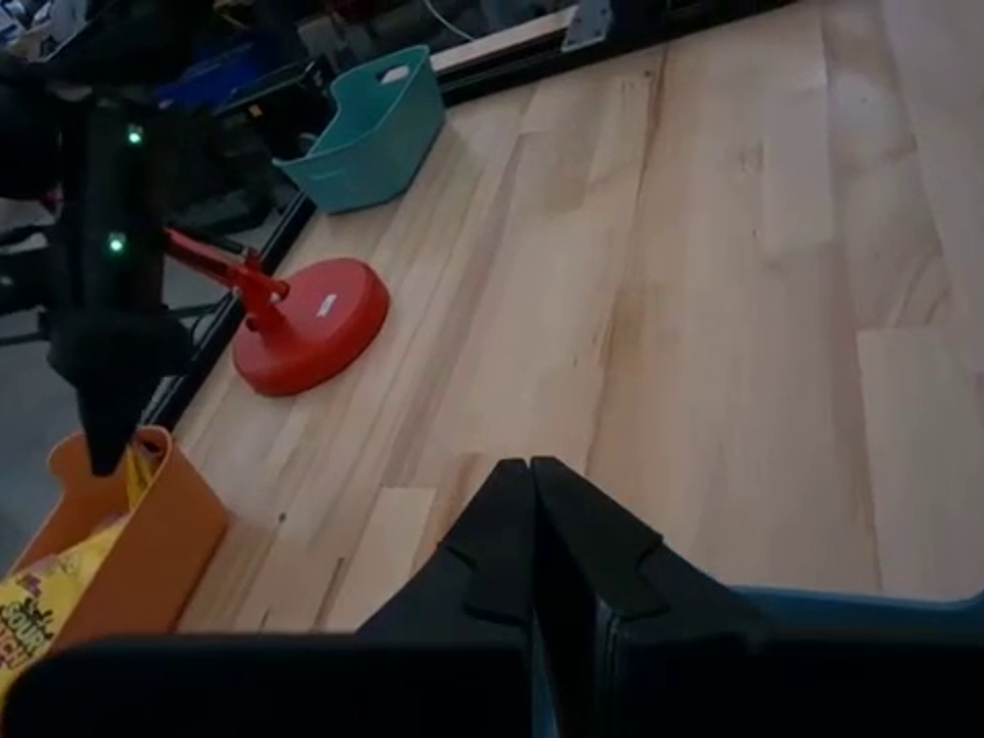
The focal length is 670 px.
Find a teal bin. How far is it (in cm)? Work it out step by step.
Position in the image: (355, 173)
Endpoints: (317, 205), (429, 54)
Apparent span = √((429 - 317)² + (205 - 54)²) = 188 px
Physical span ≈ 20.9 cm
Depth = focal length × physical span / apparent span = 670 × 20.9 / 188 = 74.5 cm
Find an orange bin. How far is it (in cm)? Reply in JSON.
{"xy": [154, 564], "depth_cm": 42.1}
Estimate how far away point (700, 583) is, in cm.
6.5
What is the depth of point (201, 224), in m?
3.147
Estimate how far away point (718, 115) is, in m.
0.553
